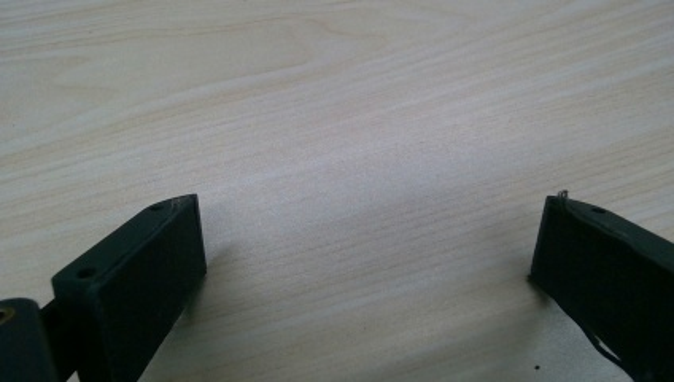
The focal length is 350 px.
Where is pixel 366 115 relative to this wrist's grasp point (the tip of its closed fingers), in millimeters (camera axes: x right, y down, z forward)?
(0, -33, 8)

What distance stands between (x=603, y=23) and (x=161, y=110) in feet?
0.59

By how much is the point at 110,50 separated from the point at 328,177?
0.351ft

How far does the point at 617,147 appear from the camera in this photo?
113mm

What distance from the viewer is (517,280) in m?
0.10

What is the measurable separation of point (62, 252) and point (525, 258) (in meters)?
0.14

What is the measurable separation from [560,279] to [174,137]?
4.71 inches

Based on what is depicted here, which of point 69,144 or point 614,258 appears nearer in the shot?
point 614,258

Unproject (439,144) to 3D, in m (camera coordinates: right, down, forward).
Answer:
(0.035, -0.015, 0.115)

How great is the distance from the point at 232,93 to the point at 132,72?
0.138ft

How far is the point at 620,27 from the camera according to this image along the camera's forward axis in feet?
0.46

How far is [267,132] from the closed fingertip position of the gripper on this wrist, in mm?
43

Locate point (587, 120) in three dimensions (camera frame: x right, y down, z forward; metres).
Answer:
(0.088, -0.024, 0.119)

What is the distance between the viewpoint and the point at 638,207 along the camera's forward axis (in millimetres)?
103

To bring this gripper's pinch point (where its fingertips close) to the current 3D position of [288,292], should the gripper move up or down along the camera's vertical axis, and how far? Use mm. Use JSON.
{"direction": "down", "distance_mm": 21}

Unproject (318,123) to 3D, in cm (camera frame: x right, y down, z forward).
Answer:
(-0.6, -2.3, 11.9)

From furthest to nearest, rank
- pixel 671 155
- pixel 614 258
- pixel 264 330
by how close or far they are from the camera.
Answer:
pixel 671 155 > pixel 264 330 > pixel 614 258

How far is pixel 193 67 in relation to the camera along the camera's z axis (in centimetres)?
13.3

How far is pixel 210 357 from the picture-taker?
0.09m

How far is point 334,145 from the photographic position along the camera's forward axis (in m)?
0.12

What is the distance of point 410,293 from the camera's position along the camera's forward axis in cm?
9.3

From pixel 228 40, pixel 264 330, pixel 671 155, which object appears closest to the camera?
pixel 264 330

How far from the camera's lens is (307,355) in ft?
0.29

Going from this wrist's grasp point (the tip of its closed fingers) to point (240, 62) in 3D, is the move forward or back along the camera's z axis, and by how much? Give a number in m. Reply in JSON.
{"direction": "forward", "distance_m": 0.021}

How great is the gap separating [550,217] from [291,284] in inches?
2.58

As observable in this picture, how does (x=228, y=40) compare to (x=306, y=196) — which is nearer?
(x=306, y=196)
